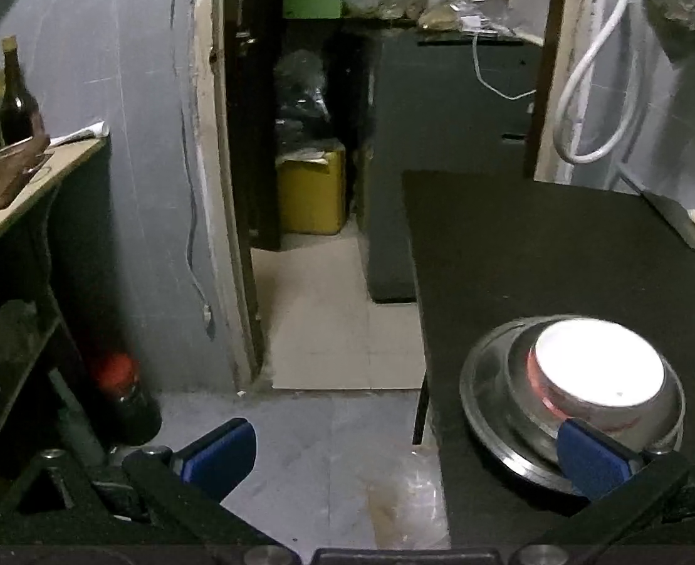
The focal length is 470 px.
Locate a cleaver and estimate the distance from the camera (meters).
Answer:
(680, 219), 0.587 meters

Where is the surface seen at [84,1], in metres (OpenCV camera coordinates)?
(-0.541, -0.555, 0.693)

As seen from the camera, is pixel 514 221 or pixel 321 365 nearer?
pixel 514 221

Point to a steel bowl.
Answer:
[655, 422]

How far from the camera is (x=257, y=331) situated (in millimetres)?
1297

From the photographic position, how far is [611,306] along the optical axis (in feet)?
1.37

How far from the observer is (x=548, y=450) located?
238 mm

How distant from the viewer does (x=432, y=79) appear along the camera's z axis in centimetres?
115.6

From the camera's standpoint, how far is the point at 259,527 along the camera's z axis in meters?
0.95

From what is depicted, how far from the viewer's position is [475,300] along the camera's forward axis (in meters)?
0.42

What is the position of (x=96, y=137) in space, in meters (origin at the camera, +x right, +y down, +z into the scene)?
(-0.534, -0.305, 0.844)

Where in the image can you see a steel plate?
[485, 404]

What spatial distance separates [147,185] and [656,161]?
3.338ft

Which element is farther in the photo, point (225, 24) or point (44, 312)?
point (44, 312)

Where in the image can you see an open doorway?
(338, 128)

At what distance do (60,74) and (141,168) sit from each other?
0.959 feet

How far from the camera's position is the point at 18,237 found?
82.4 centimetres

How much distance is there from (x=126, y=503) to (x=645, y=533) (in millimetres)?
98

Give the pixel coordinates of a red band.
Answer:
(543, 387)

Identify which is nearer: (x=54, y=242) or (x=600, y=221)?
(x=600, y=221)

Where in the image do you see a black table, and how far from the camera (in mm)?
(558, 253), 495 mm

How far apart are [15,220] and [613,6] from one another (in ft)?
3.65

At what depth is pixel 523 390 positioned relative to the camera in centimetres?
25.8
